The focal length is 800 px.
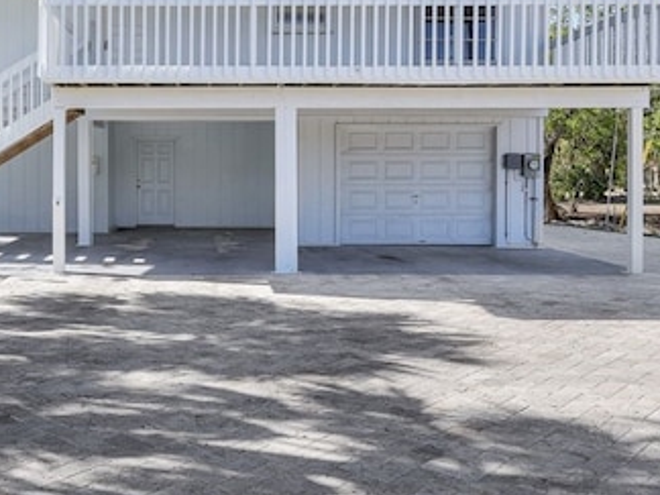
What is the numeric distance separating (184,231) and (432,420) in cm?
1100

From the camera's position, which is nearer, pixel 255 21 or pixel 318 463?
pixel 318 463

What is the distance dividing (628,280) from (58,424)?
27.1 feet

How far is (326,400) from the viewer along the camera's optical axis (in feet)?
17.4

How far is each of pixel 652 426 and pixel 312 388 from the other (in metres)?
2.03

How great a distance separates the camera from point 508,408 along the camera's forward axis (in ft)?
17.5

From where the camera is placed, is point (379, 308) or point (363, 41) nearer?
point (379, 308)

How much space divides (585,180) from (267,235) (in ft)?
42.1

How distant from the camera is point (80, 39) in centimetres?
1056

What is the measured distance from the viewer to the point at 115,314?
25.2 ft

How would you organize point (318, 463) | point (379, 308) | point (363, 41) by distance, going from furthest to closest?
point (363, 41), point (379, 308), point (318, 463)

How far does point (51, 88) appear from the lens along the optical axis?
9.95 meters

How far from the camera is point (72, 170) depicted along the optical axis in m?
14.4

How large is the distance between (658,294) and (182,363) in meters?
6.18

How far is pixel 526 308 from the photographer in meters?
8.74

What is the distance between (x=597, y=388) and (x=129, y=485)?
3.45m

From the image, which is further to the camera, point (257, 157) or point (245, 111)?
point (257, 157)

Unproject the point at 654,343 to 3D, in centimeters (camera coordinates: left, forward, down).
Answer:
(-270, 738, 78)

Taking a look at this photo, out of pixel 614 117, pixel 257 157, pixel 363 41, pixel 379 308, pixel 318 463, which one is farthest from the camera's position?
pixel 614 117

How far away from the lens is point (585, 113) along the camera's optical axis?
2262cm

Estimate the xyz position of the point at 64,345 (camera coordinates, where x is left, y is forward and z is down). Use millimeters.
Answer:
(2193, 6431, 814)

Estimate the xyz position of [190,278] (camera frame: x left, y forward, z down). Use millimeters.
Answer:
(1753, 9909, 383)

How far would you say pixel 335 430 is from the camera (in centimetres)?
475
